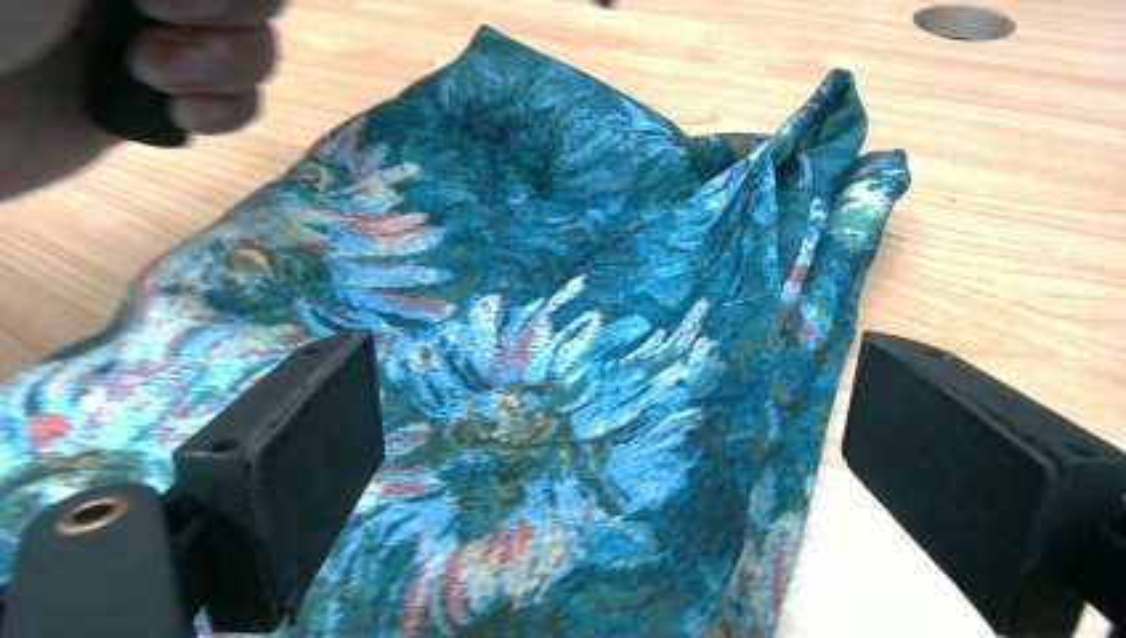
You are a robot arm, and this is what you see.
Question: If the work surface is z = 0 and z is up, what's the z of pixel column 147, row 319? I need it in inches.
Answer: 1.2 inches

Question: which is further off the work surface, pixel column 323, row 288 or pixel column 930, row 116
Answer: Pixel column 323, row 288

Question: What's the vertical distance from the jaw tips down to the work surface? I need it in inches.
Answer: 2.1 inches

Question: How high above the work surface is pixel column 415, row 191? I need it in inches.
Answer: 1.0 inches

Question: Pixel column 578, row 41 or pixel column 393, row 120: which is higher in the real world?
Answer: Pixel column 393, row 120

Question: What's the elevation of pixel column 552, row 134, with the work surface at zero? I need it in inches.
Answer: 1.3 inches

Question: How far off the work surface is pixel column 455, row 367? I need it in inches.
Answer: 0.6 inches

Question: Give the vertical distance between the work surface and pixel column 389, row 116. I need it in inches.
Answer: 1.6 inches

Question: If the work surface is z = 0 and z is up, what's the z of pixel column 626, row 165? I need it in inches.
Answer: 1.0 inches

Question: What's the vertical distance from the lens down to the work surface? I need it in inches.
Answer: 5.6 inches

